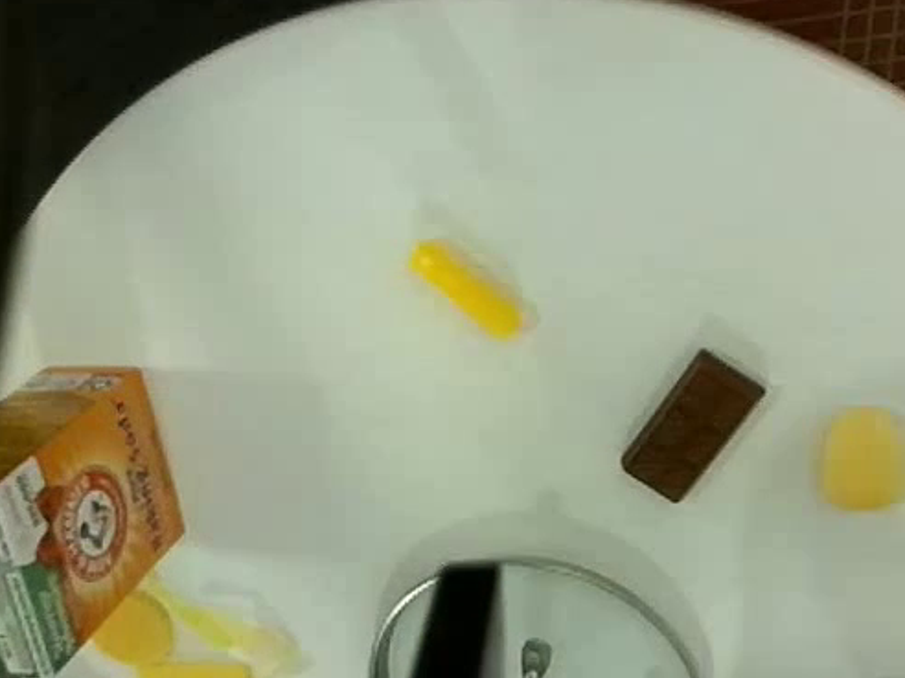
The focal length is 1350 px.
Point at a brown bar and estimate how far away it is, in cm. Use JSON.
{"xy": [714, 397], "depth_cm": 57.4}
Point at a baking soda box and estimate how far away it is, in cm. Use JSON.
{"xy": [59, 520], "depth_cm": 56.2}
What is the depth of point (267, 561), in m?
0.662
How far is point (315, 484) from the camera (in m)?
0.636
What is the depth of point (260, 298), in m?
0.594
